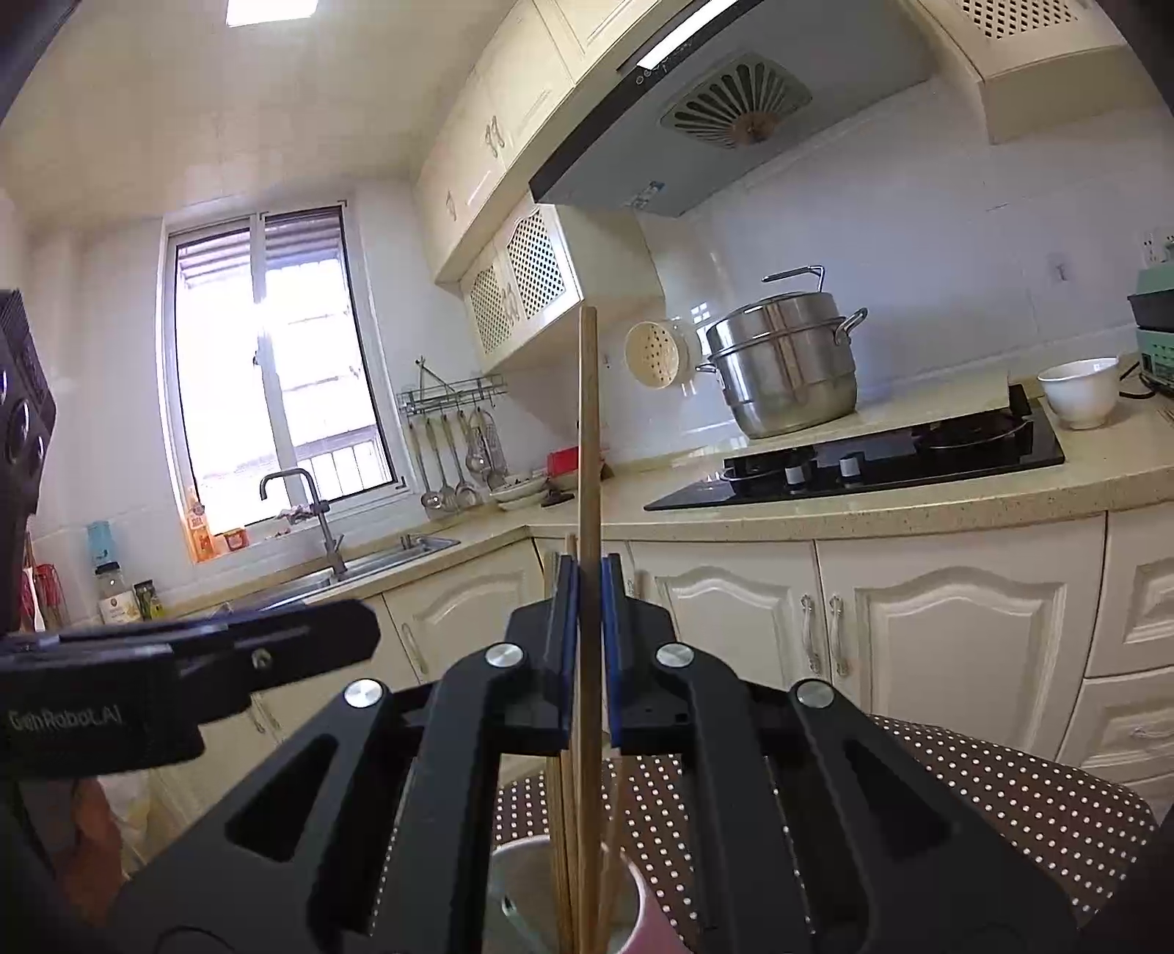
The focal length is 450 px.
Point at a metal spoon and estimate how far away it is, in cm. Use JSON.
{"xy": [446, 488], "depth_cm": 157.3}
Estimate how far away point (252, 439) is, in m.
1.278
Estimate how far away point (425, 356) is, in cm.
158.1
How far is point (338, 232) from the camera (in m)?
1.503
